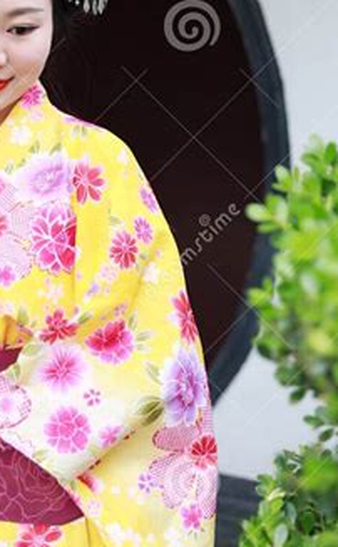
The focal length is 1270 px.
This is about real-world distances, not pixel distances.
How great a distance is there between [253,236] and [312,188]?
2.69 metres

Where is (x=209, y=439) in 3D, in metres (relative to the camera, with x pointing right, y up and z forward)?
(0.06, -0.26, 2.07)

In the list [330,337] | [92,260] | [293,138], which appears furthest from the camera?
[293,138]

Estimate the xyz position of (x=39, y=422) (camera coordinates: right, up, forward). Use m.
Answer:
(-0.20, -0.22, 1.94)

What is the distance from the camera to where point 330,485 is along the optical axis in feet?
4.71

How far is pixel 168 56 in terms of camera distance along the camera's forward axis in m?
4.60

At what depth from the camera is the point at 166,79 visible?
15.2ft

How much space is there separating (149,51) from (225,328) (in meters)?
1.07

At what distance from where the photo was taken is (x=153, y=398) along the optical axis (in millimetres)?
1956

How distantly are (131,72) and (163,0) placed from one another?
0.95ft

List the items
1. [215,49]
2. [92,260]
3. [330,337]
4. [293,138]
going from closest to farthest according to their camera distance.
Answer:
[330,337]
[92,260]
[293,138]
[215,49]

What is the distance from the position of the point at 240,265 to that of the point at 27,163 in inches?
105

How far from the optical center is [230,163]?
471 cm

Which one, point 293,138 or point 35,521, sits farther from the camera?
point 293,138

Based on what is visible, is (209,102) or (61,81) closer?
(61,81)

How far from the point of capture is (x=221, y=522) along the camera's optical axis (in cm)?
382

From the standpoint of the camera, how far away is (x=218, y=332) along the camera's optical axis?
480cm

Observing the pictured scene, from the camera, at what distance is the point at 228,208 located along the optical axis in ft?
15.1

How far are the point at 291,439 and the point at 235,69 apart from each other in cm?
156

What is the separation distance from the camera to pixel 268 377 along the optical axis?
3612mm

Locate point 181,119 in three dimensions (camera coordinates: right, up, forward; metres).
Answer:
(0.05, 0.57, 4.71)

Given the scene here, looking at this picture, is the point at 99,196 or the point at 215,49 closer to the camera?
the point at 99,196

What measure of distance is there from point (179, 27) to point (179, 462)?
293cm
